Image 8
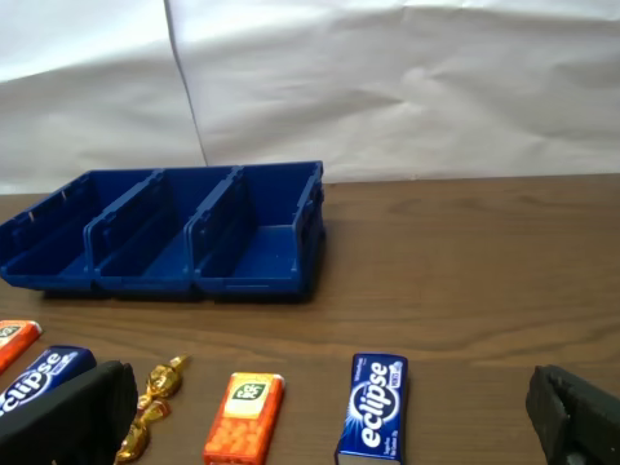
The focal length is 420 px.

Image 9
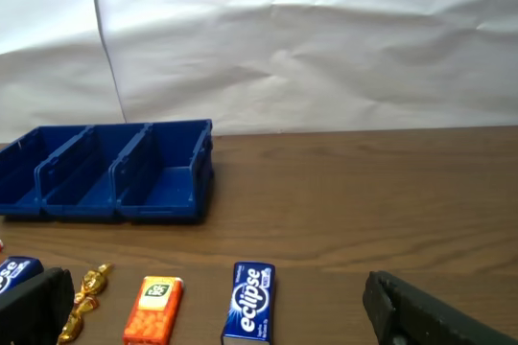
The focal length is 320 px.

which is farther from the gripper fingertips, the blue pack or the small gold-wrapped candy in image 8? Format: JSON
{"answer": "small gold-wrapped candy"}

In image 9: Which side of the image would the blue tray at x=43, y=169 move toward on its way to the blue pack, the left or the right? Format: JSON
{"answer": "right"}

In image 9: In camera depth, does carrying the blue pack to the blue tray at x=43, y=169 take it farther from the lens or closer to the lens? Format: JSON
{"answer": "farther"}

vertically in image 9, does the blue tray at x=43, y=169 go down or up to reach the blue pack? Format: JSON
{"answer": "down"}

